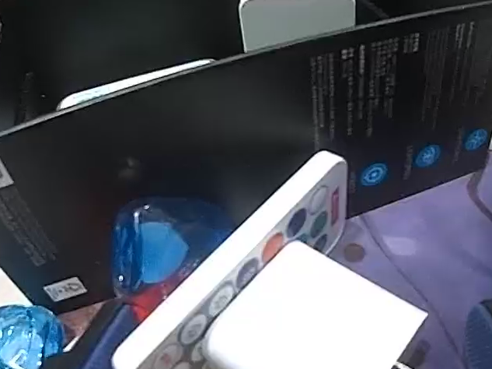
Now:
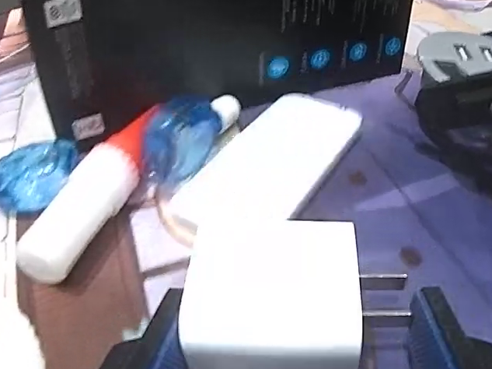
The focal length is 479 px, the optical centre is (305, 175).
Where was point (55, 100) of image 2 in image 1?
[15, 268]
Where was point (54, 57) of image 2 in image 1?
out of view
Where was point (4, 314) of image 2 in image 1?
out of view
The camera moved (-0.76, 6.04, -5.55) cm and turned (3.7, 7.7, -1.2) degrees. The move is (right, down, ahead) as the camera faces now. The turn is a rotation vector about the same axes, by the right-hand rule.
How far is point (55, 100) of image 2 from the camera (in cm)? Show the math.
In image 1: (15, 268)
Lens distortion: too large to triangulate
Depth ≈ 16.4 cm
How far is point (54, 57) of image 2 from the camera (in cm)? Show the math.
In image 1: out of view, so can't triangulate
Depth ≈ 15.4 cm
